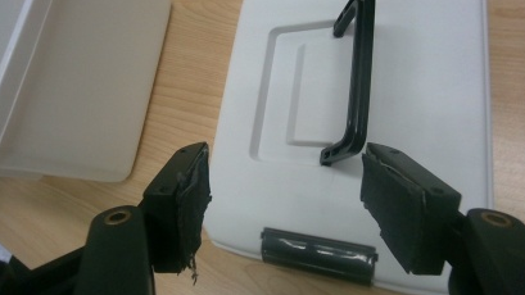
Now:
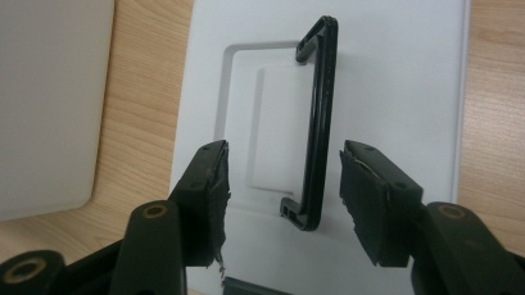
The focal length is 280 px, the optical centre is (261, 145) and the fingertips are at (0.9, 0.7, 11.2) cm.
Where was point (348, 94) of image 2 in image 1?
[384, 56]
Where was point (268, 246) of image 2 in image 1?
[308, 195]
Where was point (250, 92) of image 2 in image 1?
[292, 65]
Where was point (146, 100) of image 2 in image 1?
[192, 86]
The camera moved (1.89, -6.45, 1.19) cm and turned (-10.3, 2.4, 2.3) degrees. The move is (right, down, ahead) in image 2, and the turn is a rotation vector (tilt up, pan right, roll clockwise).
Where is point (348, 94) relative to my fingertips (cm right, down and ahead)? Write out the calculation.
Same point in image 1: (384, 56)
Lens distortion: small
With the camera's turn undone = (384, 56) rotated by (10.3, -2.4, -2.3) degrees = (374, -6)
Parallax in y = -6 - 94 = -100 px
Pixels from centre = -6 - 145 = -151 px
Depth = (focal length * move down - pixels from centre * move ahead) / parallax = (280 * (-6.45) - (-151) * 1.19) / (-100) = (-1806 - (-179.69)) / (-100) = -1626.31 / (-100) = 16.3 cm
Right of the camera = (x - centre x) * depth / focal length = (348 - 261) * 16.3 / 280 = 5.1 cm
Down from the camera = (y - centre y) * depth / focal length = (94 - 145) * 16.3 / 280 = -3.0 cm
Offset = (right, down, depth) - fingertips = (5.1, -3.0, 16.3) - (0.9, 0.7, 11.2) = (4.2, -3.7, 5.1) cm
Between the fingers? no
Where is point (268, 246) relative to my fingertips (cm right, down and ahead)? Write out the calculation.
Same point in image 1: (308, 195)
Lens distortion: small
With the camera's turn undone = (308, 195) rotated by (10.3, -2.4, -2.3) degrees = (296, 142)
Parallax in y = 142 - 246 = -104 px
Pixels from centre = 142 - 145 = -3 px
Depth = (focal length * move down - pixels from centre * move ahead) / parallax = (280 * (-6.45) - (-3) * 1.19) / (-104) = (-1806 - (-3.57)) / (-104) = -1802.43 / (-104) = 17.3 cm
Right of the camera = (x - centre x) * depth / focal length = (268 - 261) * 17.3 / 280 = 0.4 cm
Down from the camera = (y - centre y) * depth / focal length = (246 - 145) * 17.3 / 280 = 6.2 cm
Offset = (right, down, depth) - fingertips = (0.4, 6.2, 17.3) - (0.9, 0.7, 11.2) = (-0.5, 5.5, 6.1) cm
Between the fingers? no
